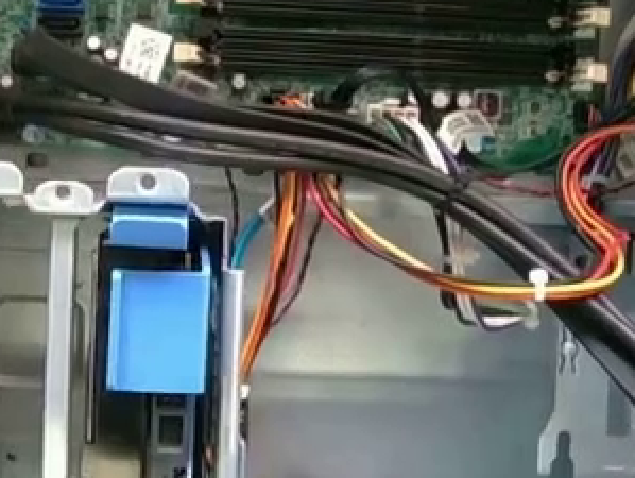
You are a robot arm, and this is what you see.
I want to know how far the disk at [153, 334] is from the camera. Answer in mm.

178

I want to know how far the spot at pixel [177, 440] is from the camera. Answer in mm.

187

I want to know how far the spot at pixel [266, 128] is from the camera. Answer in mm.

256

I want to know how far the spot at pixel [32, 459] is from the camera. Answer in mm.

323

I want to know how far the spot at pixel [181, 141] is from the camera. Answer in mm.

246

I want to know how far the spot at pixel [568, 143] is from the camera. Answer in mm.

338

